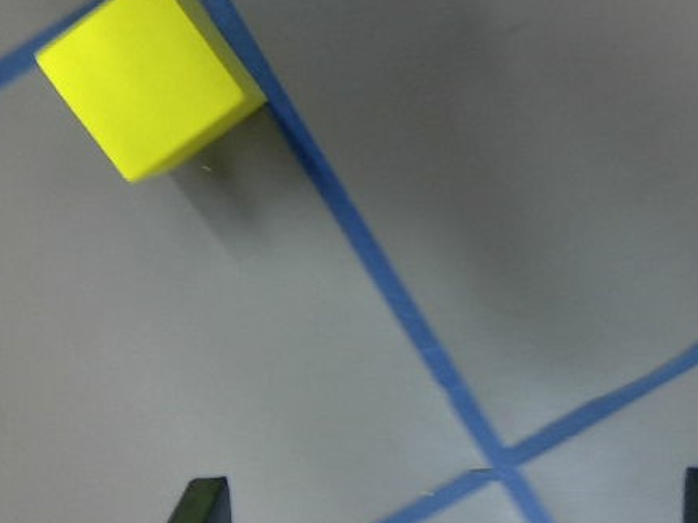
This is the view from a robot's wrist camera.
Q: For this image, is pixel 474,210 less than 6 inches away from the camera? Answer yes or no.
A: No.
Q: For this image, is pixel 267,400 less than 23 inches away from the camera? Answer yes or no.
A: Yes.
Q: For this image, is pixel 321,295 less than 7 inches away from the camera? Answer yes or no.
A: No.
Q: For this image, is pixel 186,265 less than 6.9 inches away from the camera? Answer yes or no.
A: No.
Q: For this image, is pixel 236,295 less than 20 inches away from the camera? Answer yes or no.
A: Yes.
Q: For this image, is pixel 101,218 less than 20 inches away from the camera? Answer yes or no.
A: Yes.
